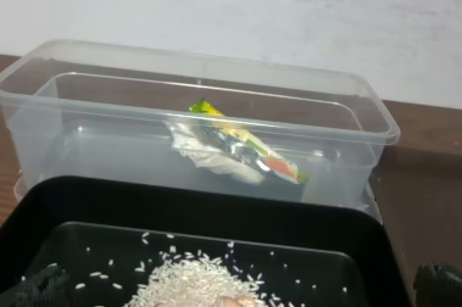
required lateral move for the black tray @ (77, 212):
Left.
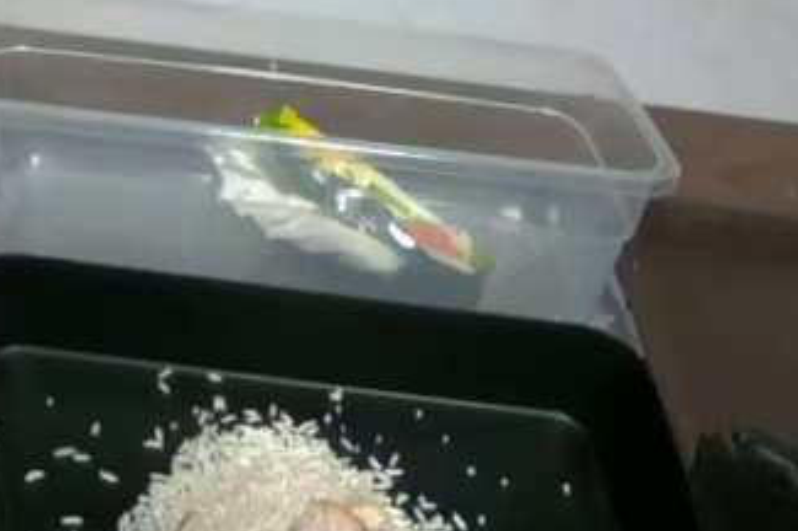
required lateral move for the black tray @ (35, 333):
Left.
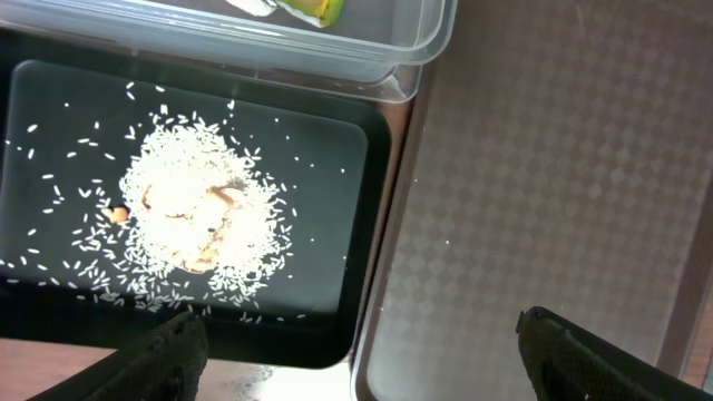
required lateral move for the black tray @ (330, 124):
Left.
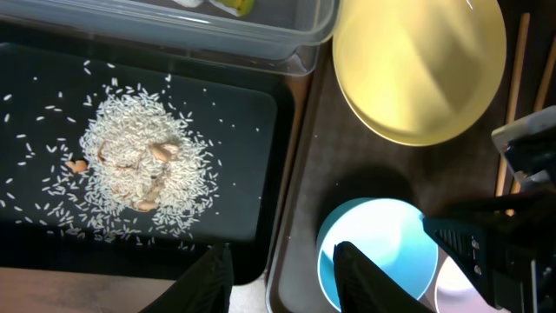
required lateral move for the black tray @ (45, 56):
Left.
